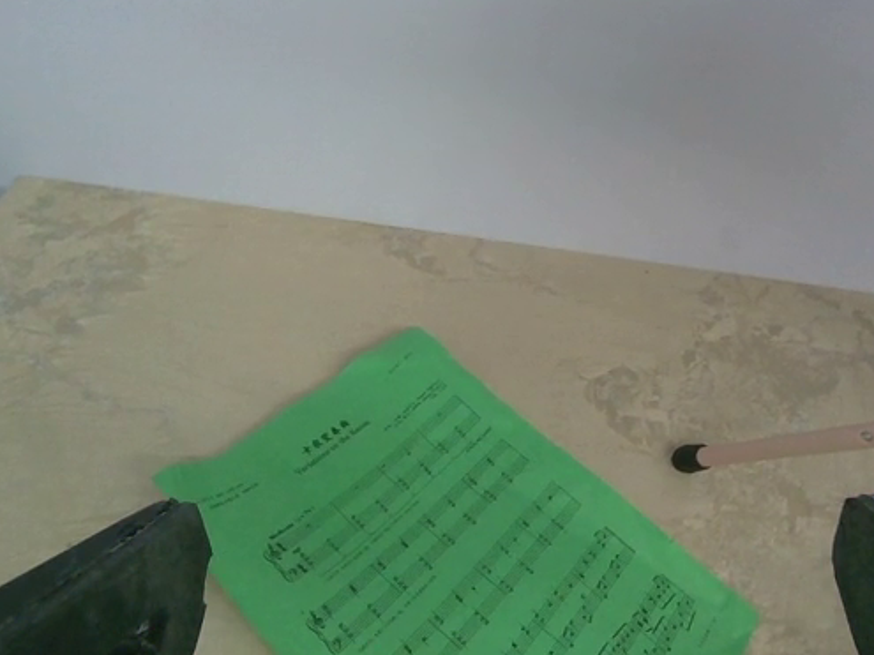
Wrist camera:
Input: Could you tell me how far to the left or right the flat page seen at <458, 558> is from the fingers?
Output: 3.3 centimetres left
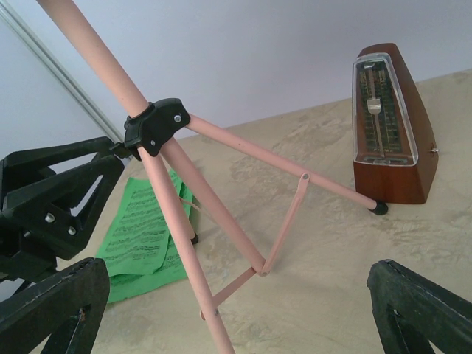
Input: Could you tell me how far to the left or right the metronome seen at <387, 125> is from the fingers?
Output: 17.8 centimetres right
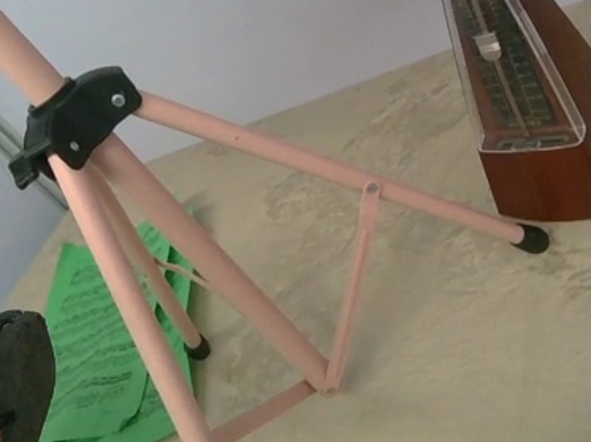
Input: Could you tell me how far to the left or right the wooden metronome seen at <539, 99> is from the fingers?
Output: 13.8 centimetres right
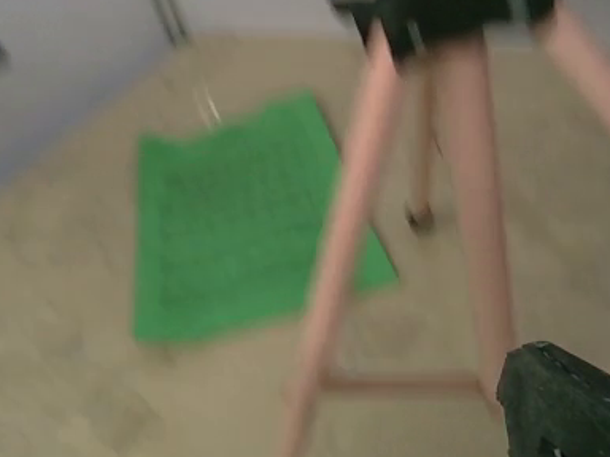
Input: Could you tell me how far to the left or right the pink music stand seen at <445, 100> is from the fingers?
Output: 8.3 centimetres right
